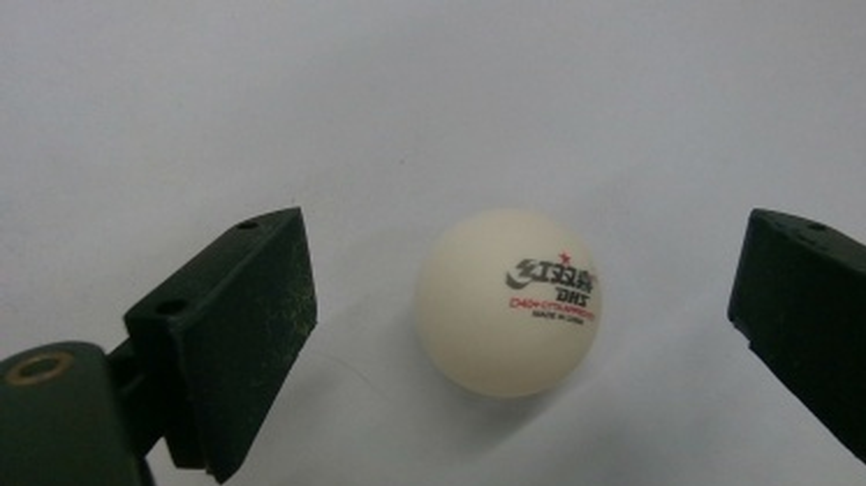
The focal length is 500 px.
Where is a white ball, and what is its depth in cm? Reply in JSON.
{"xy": [510, 288], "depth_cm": 8.7}
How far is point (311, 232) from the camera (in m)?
0.127
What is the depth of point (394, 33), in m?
0.150
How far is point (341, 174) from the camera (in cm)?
13.3
